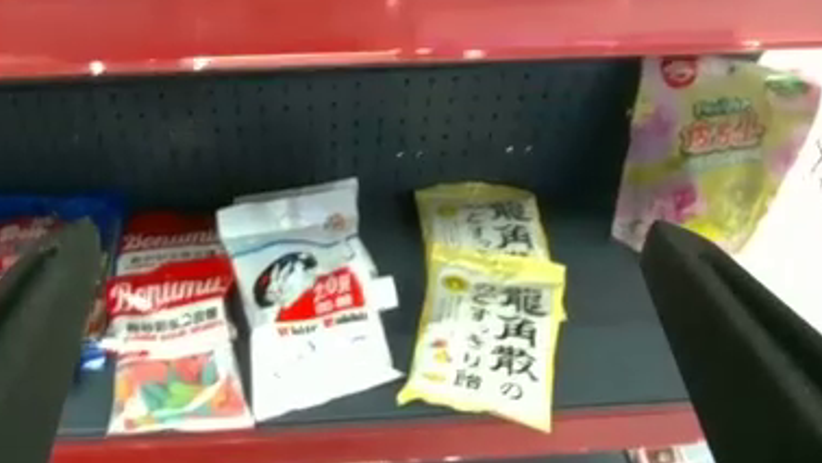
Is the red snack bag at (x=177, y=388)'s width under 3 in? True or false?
False

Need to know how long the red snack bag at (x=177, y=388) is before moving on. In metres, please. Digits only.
0.16

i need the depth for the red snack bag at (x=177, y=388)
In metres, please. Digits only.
0.65

